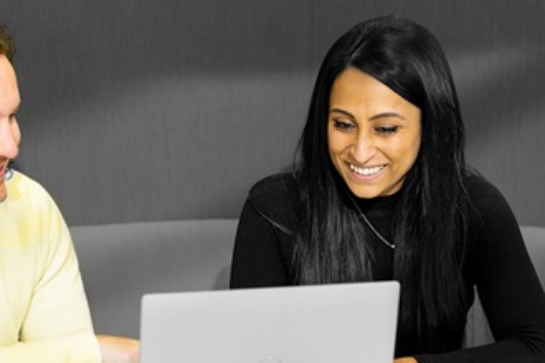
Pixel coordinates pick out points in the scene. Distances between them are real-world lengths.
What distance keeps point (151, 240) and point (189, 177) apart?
0.53ft

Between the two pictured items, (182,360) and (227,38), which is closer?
(182,360)

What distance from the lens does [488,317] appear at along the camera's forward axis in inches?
85.9

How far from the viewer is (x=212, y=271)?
274 cm

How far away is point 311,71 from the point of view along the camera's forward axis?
2743mm

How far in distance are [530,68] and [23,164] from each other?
1.12 metres

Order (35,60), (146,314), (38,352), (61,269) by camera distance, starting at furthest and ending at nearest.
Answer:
(35,60)
(61,269)
(38,352)
(146,314)

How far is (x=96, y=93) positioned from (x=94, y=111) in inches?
1.5

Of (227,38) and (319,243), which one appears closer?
(319,243)

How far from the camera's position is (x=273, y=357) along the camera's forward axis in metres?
1.54

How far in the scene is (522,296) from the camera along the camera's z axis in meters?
2.14

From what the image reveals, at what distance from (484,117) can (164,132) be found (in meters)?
0.71

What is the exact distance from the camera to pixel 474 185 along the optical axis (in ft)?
7.47

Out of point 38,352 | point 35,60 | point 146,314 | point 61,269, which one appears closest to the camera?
point 146,314

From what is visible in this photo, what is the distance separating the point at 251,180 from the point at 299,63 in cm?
28

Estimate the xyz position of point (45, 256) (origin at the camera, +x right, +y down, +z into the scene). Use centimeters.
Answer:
(-39, 13, 212)

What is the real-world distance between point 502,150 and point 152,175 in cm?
78

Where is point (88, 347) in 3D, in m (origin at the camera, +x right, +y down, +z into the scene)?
(-0.27, 0.24, 1.79)

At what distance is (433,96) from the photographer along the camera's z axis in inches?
88.1

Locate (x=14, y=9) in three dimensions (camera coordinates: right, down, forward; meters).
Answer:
(-0.54, -0.36, 2.56)

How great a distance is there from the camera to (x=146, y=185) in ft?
8.87

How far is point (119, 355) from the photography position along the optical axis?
182cm

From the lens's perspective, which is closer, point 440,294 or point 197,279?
point 440,294
